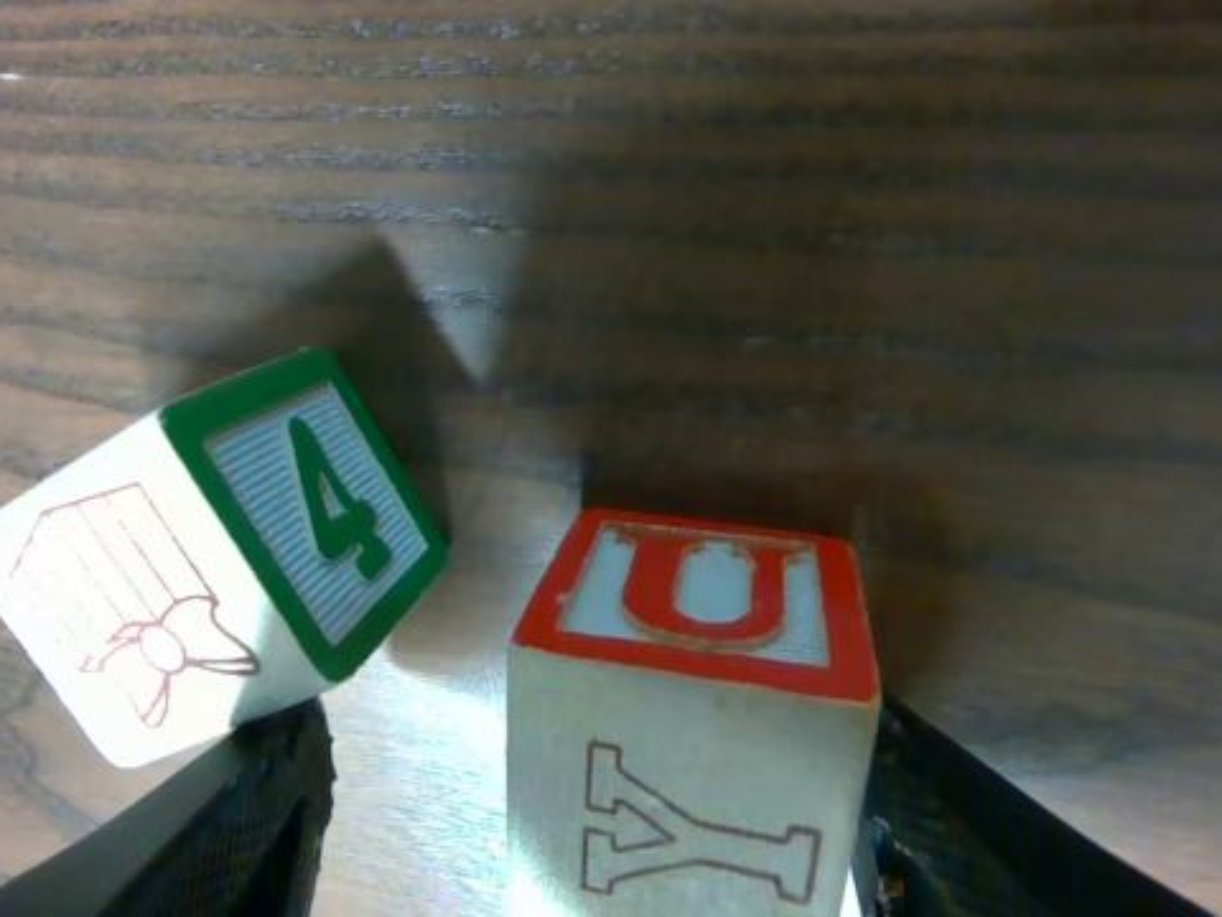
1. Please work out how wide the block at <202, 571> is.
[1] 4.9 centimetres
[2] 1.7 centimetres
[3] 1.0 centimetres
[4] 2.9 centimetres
[4] 2.9 centimetres
